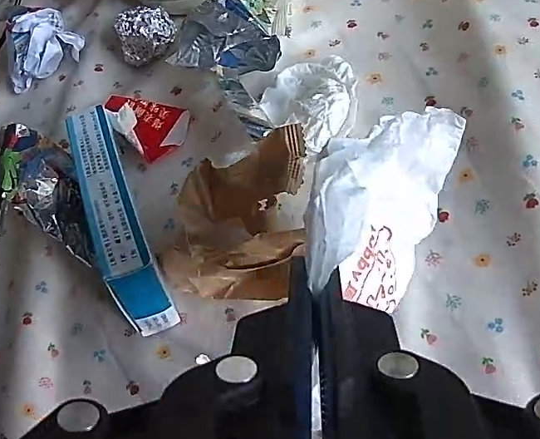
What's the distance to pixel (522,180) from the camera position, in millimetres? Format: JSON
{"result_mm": 223}
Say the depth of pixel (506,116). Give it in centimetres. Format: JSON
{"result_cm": 24}
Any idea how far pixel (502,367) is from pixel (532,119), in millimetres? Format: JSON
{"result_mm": 125}
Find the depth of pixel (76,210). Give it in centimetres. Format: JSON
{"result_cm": 25}
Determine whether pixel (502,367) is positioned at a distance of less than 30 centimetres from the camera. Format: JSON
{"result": true}
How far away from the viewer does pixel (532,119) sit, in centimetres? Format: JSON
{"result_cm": 23}
